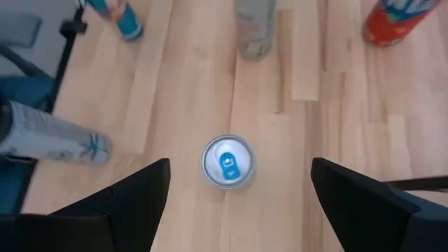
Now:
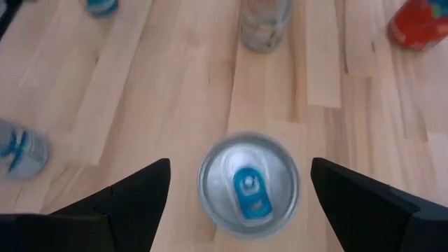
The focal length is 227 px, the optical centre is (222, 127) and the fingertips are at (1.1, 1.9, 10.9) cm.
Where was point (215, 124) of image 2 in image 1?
[220, 119]
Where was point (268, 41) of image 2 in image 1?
[258, 52]
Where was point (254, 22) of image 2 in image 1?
[245, 41]
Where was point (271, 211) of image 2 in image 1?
[239, 175]
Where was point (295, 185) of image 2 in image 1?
[252, 161]
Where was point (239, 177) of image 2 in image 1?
[222, 158]
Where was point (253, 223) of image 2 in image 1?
[230, 181]
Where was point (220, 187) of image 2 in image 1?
[213, 164]
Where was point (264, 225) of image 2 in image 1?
[236, 182]
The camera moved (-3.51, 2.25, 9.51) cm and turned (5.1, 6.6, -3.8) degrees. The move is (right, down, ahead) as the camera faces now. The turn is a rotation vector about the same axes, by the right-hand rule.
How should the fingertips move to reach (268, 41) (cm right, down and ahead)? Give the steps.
Same point in image 1: (258, 52)
Lens distortion: small
With the camera's turn undone = (258, 52) rotated by (-5.1, -6.6, 3.8) degrees = (235, 76)
Disparity in y = 76 - 41 = 35 px
Pixels from centre = 76 - 127 = -51 px
Depth = (focal length · move down - pixels from centre · move ahead) / disparity = (227 · 2.25 - (-51) · 9.51) / 35 = (510.75 - (-485.01)) / 35 = 995.76 / 35 = 28.5 cm
Right of the camera = (x - centre x) · depth / focal length = (268 - 222) · 28.5 / 227 = 5.8 cm
Down from the camera = (y - centre y) · depth / focal length = (41 - 127) · 28.5 / 227 = -10.8 cm
From the fingertips = (right, down, depth) - fingertips = (5.8, -10.8, 28.5) - (1.1, 1.9, 10.9) = (4.7, -12.7, 17.6) cm
Between the fingers? no
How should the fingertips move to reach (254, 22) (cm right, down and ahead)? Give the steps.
Same point in image 1: (245, 41)
Lens distortion: small
With the camera's turn undone = (245, 41) rotated by (-5.1, -6.6, 3.8) degrees = (223, 65)
Disparity in y = 65 - 22 = 43 px
Pixels from centre = 65 - 127 = -62 px
Depth = (focal length · move down - pixels from centre · move ahead) / disparity = (227 · 2.25 - (-62) · 9.51) / 43 = (510.75 - (-589.62)) / 43 = 1100.37 / 43 = 25.6 cm
Right of the camera = (x - centre x) · depth / focal length = (254 - 222) · 25.6 / 227 = 3.6 cm
Down from the camera = (y - centre y) · depth / focal length = (22 - 127) · 25.6 / 227 = -11.8 cm
From the fingertips = (right, down, depth) - fingertips = (3.6, -11.8, 25.6) - (1.1, 1.9, 10.9) = (2.5, -13.7, 14.7) cm
Between the fingers? no
